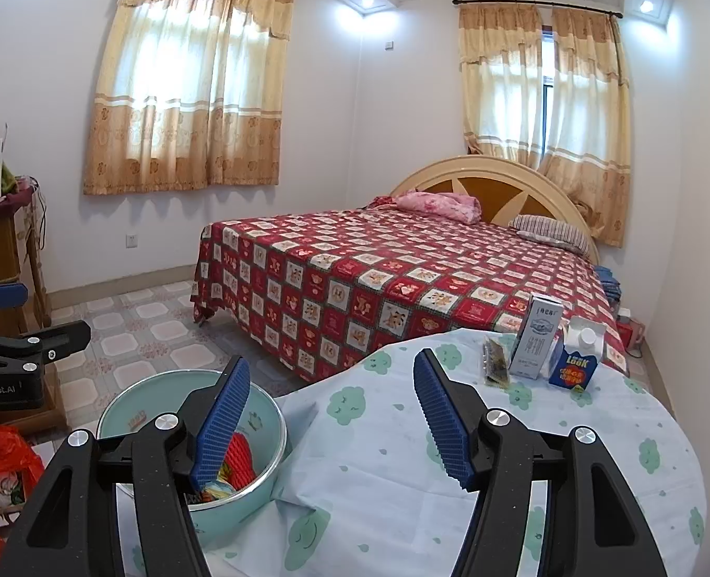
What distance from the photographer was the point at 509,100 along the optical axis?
2.138 meters

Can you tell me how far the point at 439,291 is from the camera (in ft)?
2.613

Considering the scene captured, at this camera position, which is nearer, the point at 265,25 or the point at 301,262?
the point at 301,262

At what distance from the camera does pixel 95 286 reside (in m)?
1.617

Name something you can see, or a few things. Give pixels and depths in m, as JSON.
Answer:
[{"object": "blue carton", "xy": [576, 360], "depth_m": 0.414}, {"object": "tall white carton", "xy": [536, 346], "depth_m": 0.444}]

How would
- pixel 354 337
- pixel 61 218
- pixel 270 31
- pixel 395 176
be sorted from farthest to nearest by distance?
pixel 395 176
pixel 270 31
pixel 61 218
pixel 354 337

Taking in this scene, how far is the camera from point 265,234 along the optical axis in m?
1.203

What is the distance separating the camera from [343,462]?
27.5 centimetres

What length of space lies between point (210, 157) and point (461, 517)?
233.3 cm

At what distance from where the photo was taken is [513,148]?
2.268 metres

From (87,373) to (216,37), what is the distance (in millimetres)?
2264

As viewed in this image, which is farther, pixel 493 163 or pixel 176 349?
pixel 493 163

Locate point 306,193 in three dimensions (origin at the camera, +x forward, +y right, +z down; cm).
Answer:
(285.6, -44.2, -87.4)

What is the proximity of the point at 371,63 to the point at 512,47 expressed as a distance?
149.6 centimetres

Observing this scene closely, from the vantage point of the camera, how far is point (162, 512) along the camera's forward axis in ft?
0.145

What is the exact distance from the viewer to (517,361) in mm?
461

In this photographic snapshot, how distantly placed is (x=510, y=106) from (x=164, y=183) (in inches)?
107.16

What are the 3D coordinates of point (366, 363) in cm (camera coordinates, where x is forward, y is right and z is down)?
(45.7, 1.7, 10.7)
